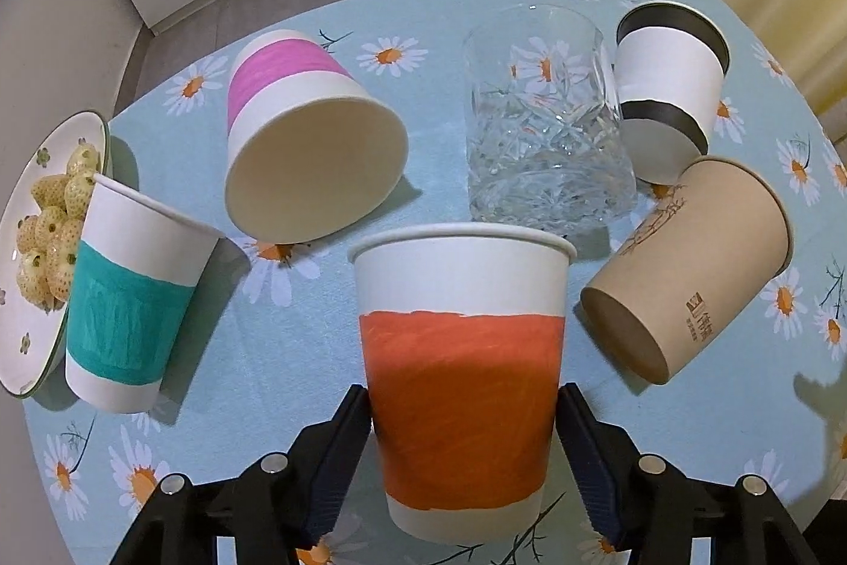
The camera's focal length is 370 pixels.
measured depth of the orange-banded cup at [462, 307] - 9.2 centimeters
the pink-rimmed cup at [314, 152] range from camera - 11.5 centimeters
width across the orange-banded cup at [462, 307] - 5.5 centimeters
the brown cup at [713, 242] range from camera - 11.5 centimeters
